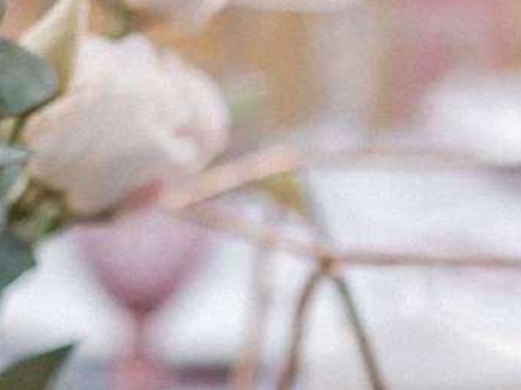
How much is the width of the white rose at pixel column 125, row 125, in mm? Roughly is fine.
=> about 57 millimeters
